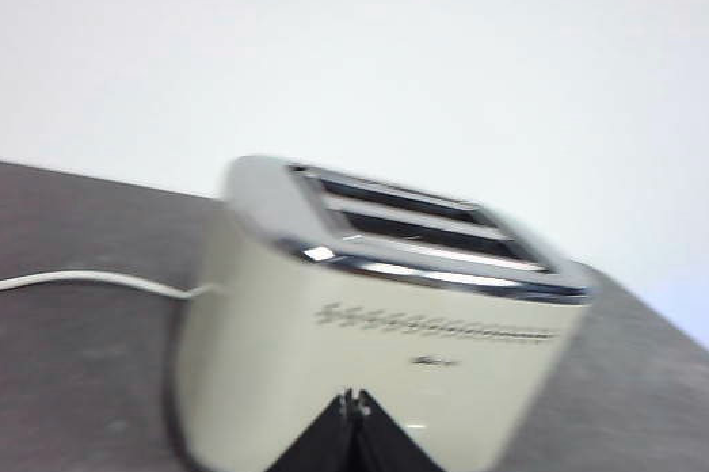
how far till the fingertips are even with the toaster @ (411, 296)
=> 197 mm
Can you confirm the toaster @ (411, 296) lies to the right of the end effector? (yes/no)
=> Yes
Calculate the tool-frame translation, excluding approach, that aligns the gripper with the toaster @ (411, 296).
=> Right: 32 mm / down: 50 mm
